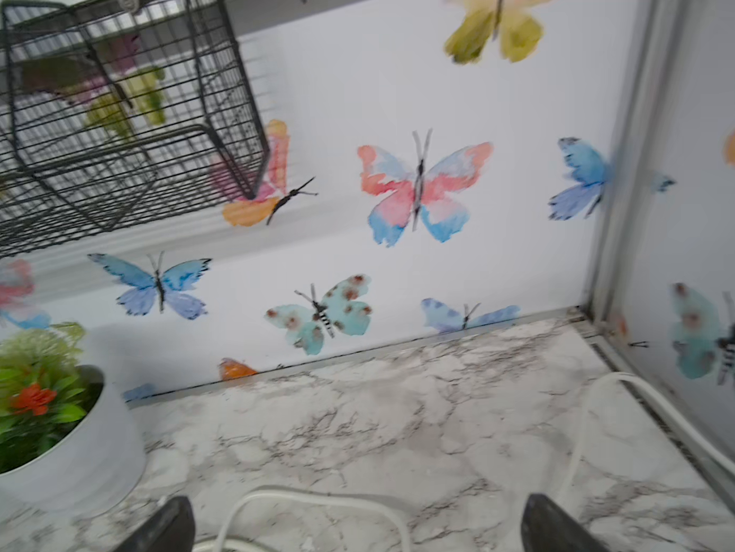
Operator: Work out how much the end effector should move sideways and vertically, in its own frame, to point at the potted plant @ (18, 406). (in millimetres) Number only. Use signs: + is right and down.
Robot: (-289, 116)
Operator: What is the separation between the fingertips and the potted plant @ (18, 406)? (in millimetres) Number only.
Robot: 359
